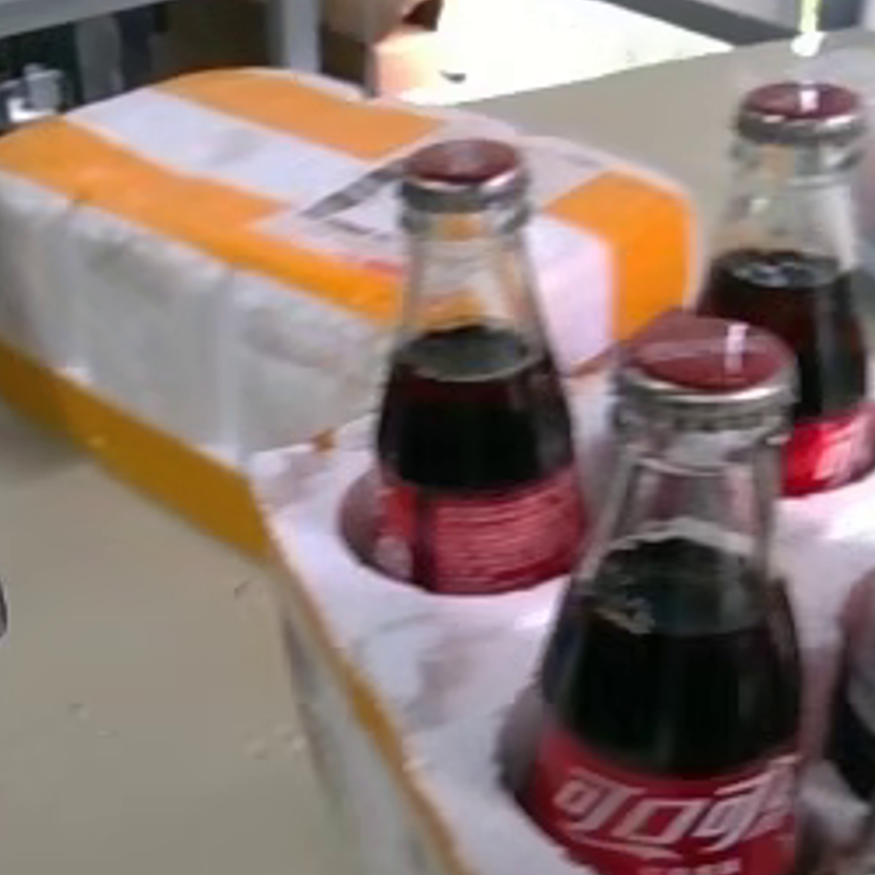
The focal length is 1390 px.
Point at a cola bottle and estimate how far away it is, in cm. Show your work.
Pixel: (785, 253)
Opposite edges: (771, 86), (802, 495)
Size in the image = sqrt((802 - 771)**2 + (495 - 86)**2) = 410 px
Real size ~ 9.3 cm
Depth = focal length * real size / size in the image = 1390 * 9.3 / 410 = 31.5 cm
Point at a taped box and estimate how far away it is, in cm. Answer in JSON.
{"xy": [187, 239], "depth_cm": 44.8}
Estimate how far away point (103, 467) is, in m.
0.53
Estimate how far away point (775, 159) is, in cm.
30.3
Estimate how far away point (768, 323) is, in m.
0.32
